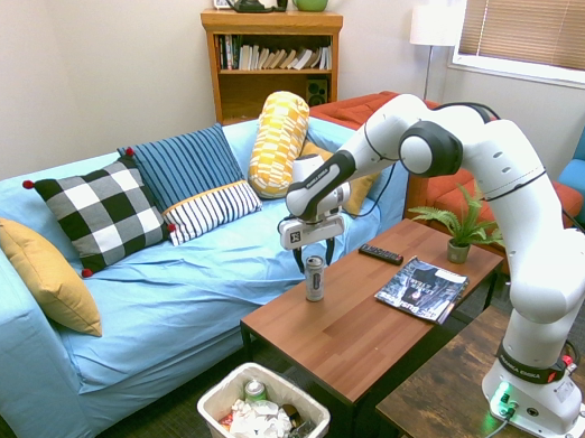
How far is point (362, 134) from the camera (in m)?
0.95
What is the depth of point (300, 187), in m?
1.07
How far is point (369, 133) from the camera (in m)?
0.94
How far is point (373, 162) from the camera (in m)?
0.96
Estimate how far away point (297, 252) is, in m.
1.30
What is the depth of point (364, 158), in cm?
95.7
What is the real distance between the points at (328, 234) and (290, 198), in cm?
24.8
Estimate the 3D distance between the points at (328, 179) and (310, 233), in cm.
29.8
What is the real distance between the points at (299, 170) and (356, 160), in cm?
25.3
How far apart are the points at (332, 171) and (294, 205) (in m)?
0.15
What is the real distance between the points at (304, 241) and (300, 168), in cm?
21.7
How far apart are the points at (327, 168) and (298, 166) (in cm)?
19.3
